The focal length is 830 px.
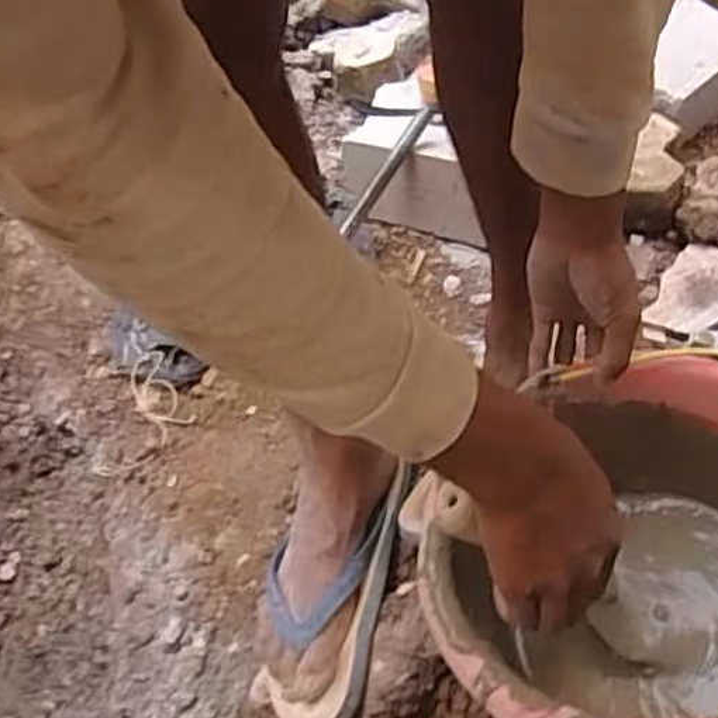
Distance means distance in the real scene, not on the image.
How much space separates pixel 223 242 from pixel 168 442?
66.1 cm

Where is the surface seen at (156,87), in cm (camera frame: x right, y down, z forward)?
(-6.6, -9.2, 29.0)

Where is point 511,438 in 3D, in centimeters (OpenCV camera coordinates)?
(7.6, 3.8, 40.1)

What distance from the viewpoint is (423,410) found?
371mm

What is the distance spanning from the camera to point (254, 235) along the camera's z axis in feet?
1.039

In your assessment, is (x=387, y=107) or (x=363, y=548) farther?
(x=387, y=107)

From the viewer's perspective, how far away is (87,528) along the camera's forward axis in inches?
38.74

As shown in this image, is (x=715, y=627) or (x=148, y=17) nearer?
(x=148, y=17)

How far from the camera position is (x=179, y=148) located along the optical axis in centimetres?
29.4

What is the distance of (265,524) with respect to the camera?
825 millimetres

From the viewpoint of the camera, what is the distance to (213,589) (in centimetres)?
80.3

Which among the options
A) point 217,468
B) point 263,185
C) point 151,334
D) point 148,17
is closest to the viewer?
point 148,17

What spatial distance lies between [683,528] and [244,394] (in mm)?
496

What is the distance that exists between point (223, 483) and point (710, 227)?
0.628 meters

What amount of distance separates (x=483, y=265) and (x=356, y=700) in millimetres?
496

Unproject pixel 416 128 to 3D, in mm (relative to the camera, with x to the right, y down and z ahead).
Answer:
(71, -274, 971)

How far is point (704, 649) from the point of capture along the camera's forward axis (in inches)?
21.83

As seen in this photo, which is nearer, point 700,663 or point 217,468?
point 700,663

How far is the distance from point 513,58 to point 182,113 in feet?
0.906

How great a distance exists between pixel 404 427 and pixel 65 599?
716mm

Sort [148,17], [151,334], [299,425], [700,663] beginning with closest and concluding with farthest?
1. [148,17]
2. [700,663]
3. [299,425]
4. [151,334]

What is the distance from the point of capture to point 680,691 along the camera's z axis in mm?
546

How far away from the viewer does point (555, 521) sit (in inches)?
17.28
